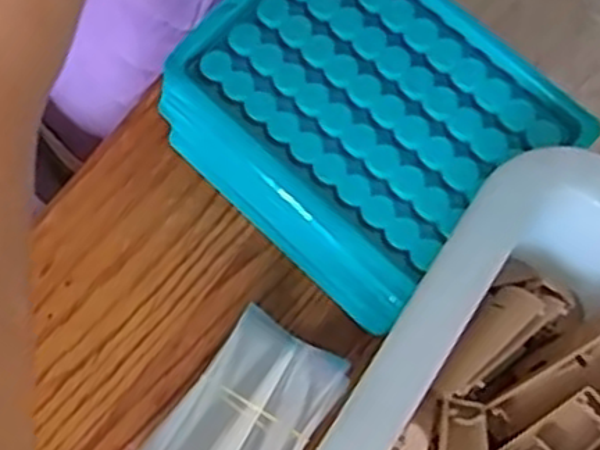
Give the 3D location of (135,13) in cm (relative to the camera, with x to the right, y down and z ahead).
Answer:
(-7.1, -9.0, 37.5)

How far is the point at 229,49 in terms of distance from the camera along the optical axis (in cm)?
34.0

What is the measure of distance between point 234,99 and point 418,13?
0.249ft

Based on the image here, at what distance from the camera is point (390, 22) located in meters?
0.35

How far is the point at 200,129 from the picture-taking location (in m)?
0.35

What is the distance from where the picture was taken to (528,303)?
0.34m

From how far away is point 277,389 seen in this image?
38.7cm

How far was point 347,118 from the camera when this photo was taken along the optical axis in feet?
1.11

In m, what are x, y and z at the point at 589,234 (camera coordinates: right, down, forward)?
(0.094, 0.004, 0.334)

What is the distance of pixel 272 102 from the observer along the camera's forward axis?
33.9cm

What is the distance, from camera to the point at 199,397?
0.38 meters

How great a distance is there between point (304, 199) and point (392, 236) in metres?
0.03

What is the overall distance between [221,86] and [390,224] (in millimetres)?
80

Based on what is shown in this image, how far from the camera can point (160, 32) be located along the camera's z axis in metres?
0.39

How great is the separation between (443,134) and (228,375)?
0.435 feet

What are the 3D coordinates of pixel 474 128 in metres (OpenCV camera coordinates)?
(0.059, -0.035, 0.345)
